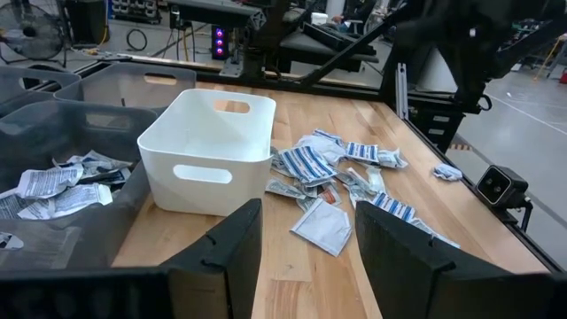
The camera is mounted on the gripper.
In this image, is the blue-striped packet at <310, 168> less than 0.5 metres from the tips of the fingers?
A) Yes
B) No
A
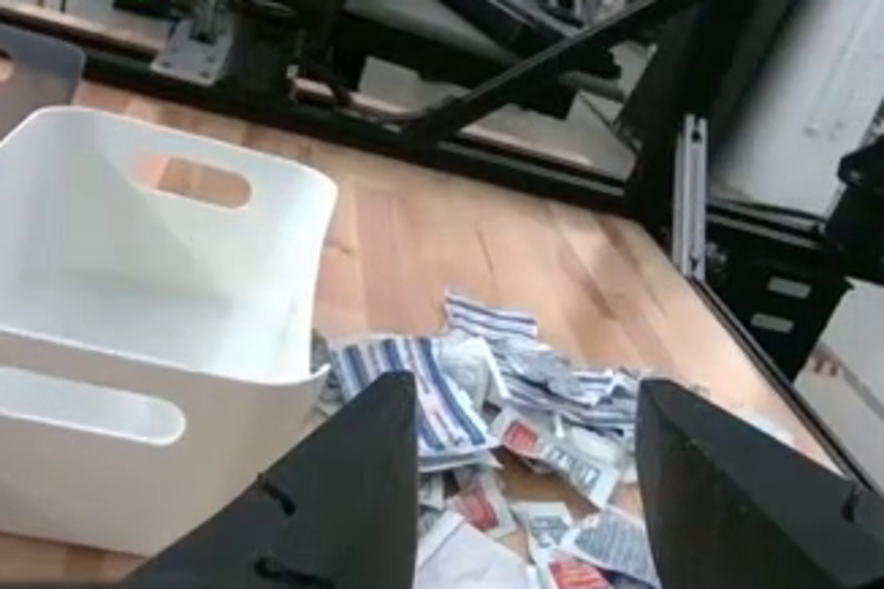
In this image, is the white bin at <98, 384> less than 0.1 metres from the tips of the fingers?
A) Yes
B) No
B
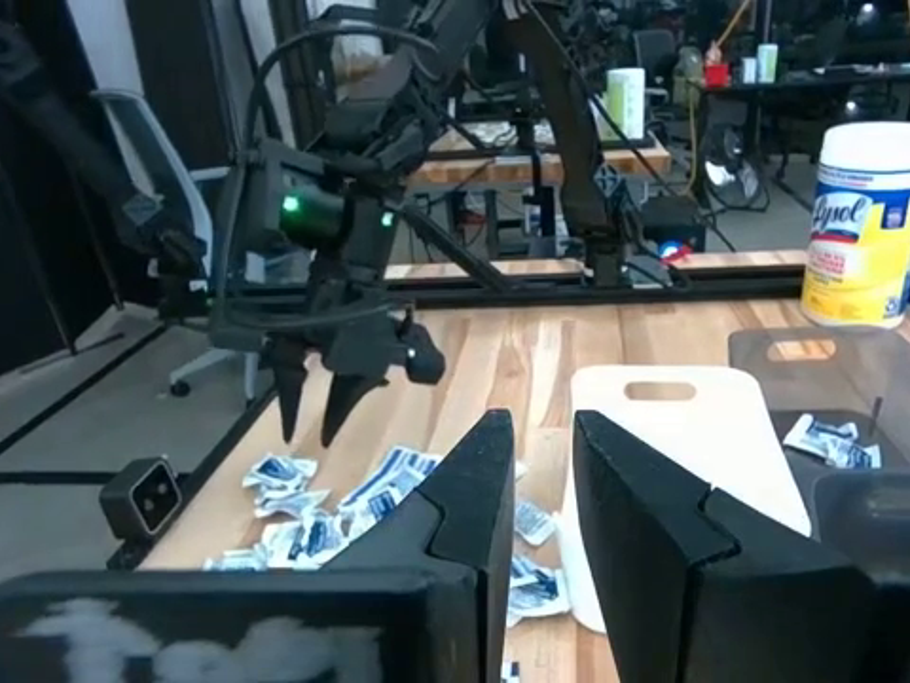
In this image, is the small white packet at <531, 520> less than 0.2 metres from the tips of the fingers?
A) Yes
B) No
B
